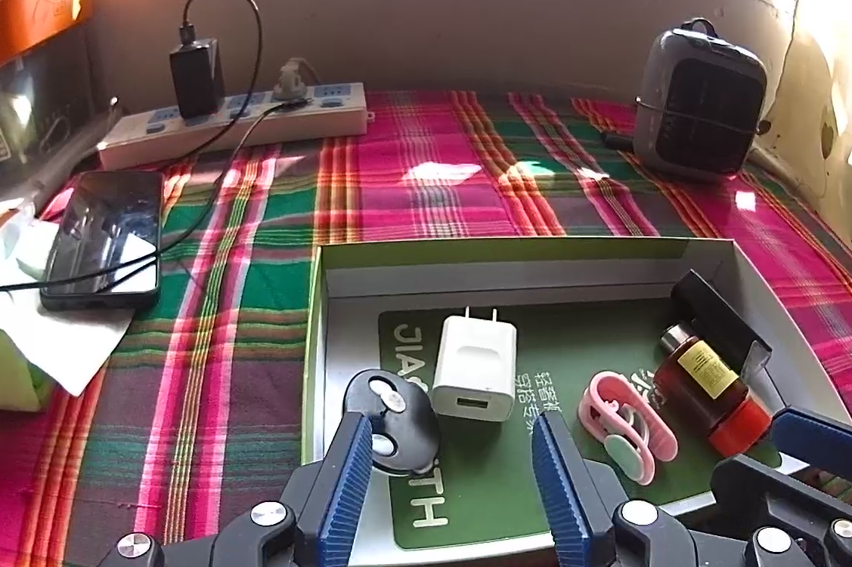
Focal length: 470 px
(1) To swap the white charger and the power strip, which way should someone at the camera slide the white charger, left or right?
[1] left [2] right
Solution: [1] left
(2) Before grasping, the arm should get the power strip into the image centre. Should the camera yaw left or right?
[1] right [2] left
Solution: [2] left
(3) If sunlight bounced off a mirror at the white charger and landed on the phone, which way in the frame would the reflected light travel, right or left?
[1] right [2] left
Solution: [2] left
